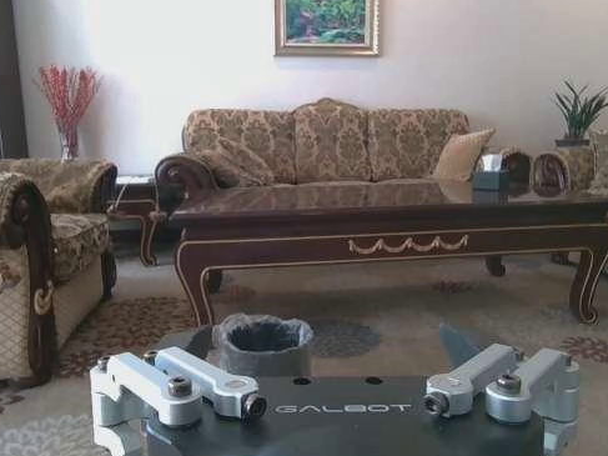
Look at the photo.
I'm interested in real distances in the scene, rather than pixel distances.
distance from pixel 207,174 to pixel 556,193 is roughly 172cm
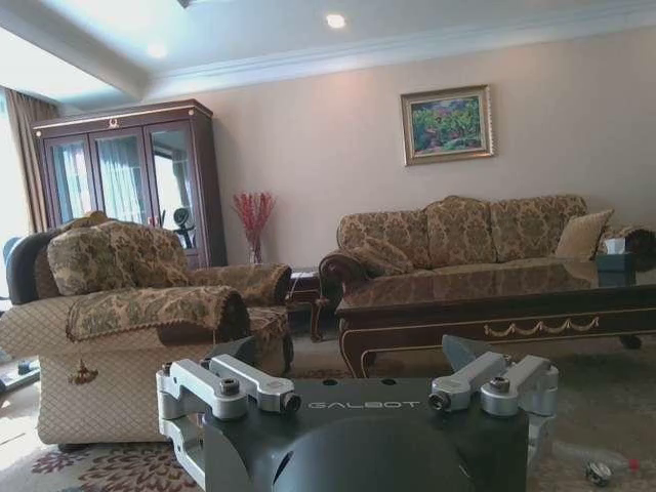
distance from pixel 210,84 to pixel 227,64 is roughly 24cm
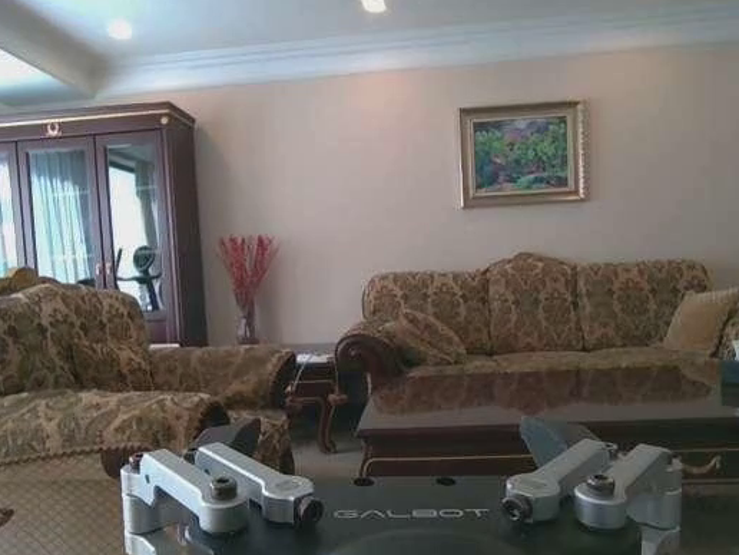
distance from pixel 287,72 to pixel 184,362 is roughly 215cm
